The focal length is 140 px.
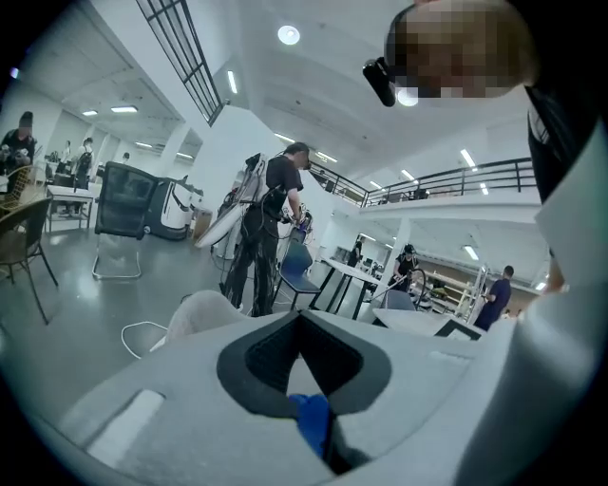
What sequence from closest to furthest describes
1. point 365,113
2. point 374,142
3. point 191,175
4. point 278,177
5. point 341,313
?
1. point 278,177
2. point 341,313
3. point 191,175
4. point 365,113
5. point 374,142

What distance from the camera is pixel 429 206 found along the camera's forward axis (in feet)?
8.663

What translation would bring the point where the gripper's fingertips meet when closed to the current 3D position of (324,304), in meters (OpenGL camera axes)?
(0.363, -1.015, -2.162)

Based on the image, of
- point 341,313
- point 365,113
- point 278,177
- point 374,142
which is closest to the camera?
point 278,177

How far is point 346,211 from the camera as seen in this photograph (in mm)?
5565

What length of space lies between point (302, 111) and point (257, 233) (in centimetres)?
699.2

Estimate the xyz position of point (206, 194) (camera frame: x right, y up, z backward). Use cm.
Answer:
(-241.4, 118.1, -313.7)

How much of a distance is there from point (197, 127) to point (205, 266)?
340.1 centimetres

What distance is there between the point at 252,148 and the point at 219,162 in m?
0.915

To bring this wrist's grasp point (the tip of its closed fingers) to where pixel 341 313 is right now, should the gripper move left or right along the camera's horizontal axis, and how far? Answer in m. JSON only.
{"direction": "right", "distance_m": 0.614}

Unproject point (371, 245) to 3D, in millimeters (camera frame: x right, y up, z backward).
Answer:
(3577, -238, -6935)

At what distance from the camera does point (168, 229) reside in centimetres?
204.4

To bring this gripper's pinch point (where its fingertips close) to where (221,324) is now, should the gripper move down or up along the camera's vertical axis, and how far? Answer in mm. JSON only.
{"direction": "down", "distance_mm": 122}

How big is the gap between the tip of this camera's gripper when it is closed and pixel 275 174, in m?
1.096

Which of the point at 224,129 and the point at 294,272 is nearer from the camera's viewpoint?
the point at 294,272

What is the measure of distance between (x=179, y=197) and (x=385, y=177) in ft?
28.992

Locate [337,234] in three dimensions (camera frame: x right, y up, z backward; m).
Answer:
(1.647, 0.272, -6.540)

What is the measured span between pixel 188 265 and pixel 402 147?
7906 mm

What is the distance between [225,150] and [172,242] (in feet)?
8.639

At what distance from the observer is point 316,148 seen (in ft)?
23.202

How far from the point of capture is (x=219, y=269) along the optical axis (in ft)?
6.844

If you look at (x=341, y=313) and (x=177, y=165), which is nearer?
(x=341, y=313)

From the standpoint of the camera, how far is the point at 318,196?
12.897ft

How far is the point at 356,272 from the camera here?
5.538 ft

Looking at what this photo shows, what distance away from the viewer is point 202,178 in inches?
121.21

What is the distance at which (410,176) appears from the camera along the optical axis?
5.894 metres

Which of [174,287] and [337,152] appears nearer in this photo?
[174,287]
